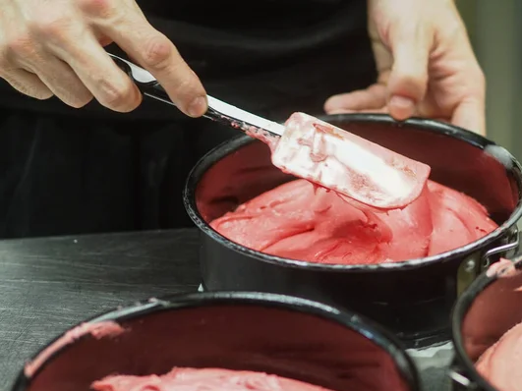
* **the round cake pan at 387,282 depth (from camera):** 27 inches
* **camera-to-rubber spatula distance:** 30 inches
